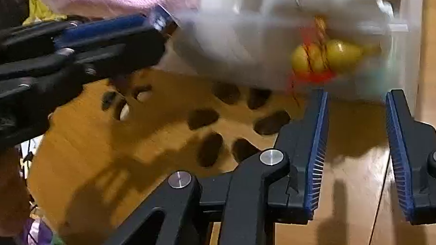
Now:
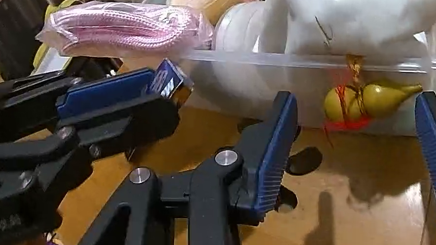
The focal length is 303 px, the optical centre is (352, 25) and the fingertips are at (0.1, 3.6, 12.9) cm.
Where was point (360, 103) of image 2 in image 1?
[324, 58]
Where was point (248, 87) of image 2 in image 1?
[225, 50]
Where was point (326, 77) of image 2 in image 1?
[296, 36]
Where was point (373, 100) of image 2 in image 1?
[336, 56]
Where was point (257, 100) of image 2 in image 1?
[233, 64]
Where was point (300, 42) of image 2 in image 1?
[275, 3]
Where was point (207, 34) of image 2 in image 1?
out of view
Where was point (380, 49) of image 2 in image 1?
[344, 8]
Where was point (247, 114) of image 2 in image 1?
[222, 78]
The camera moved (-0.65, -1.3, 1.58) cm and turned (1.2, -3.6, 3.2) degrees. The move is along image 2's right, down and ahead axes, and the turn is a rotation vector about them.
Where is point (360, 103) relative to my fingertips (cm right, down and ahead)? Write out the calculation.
Match in image 1: (324, 58)
Lens distortion: small
Corrected for the turn = (324, 58) rotated by (-1.2, 3.6, -3.2) degrees = (345, 65)
Parallax in y = 65 − 103 = -38 px
Pixels from centre = 65 − 25 = 40 px
Depth = (focal length × move down − pixels from centre × move ahead) ÷ parallax = (303 × (-1.3) − 40 × 1.58) ÷ (-38) = (-393.9 − 63.2) ÷ (-38) = -457.1 ÷ (-38) = 12.0 cm
Right of the camera = (x − centre x) × depth ÷ focal length = (360 − 352) × 12.0 ÷ 303 = 0.3 cm
Down from the camera = (y − centre y) × depth ÷ focal length = (103 − 25) × 12.0 ÷ 303 = 3.1 cm
Offset = (right, down, depth) − fingertips = (0.3, 3.1, 12.0) − (0.1, 3.6, 12.9) = (0.2, -0.5, -0.9) cm
Between the fingers? yes
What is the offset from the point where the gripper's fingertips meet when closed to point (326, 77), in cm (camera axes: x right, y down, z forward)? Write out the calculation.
Match in image 1: (296, 36)
Lens distortion: small
Corrected for the turn = (296, 36) rotated by (-1.2, 3.6, -3.2) degrees = (316, 45)
Parallax in y = 45 − 77 = -32 px
Pixels from centre = 45 − 25 = 20 px
Depth = (focal length × move down − pixels from centre × move ahead) ÷ parallax = (303 × (-1.3) − 20 × 1.58) ÷ (-32) = (-393.9 − 31.6) ÷ (-32) = -425.5 ÷ (-32) = 13.3 cm
Right of the camera = (x − centre x) × depth ÷ focal length = (326 − 352) × 13.3 ÷ 303 = -1.1 cm
Down from the camera = (y − centre y) × depth ÷ focal length = (77 − 25) × 13.3 ÷ 303 = 2.3 cm
Offset = (right, down, depth) − fingertips = (-1.1, 2.3, 13.3) − (0.1, 3.6, 12.9) = (-1.2, -1.3, 0.4) cm
Between the fingers? maybe
